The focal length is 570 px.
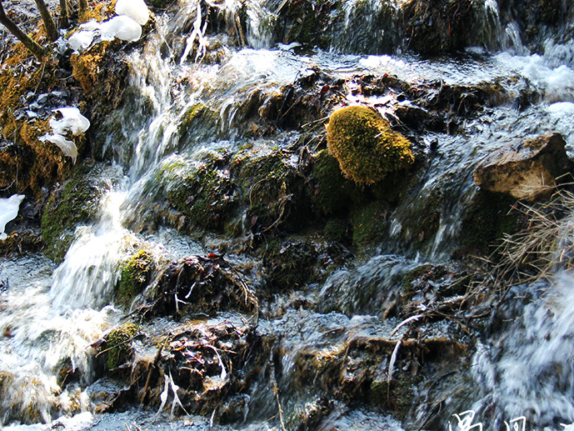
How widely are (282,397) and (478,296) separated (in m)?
1.56

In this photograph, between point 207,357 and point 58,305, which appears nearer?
point 207,357

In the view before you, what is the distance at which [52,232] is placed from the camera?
645cm

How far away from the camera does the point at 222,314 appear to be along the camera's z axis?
4.69 metres

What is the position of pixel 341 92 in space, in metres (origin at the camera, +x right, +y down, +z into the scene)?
(0.53, -1.21, 5.53)

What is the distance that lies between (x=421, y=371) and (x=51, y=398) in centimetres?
281

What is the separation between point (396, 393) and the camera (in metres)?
3.77

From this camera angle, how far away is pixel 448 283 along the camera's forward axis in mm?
4129

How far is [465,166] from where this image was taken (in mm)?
4551

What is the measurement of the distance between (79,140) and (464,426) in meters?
5.39

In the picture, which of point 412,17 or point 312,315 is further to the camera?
point 412,17

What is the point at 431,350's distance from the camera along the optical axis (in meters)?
3.82

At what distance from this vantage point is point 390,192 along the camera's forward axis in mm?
4846

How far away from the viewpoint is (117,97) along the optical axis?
276 inches

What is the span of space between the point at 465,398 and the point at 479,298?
734mm

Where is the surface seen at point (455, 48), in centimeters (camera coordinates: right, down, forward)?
(192, -190, 635)

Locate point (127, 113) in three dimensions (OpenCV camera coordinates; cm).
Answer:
(-189, -121, 692)

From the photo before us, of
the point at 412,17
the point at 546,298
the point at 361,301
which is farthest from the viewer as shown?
the point at 412,17

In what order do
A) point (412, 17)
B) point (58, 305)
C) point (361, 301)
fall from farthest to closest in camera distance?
point (412, 17) > point (58, 305) > point (361, 301)

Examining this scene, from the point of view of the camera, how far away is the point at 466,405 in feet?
11.5

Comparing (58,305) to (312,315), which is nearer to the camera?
(312,315)

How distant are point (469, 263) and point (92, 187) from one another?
428 centimetres

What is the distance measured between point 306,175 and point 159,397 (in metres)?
2.20
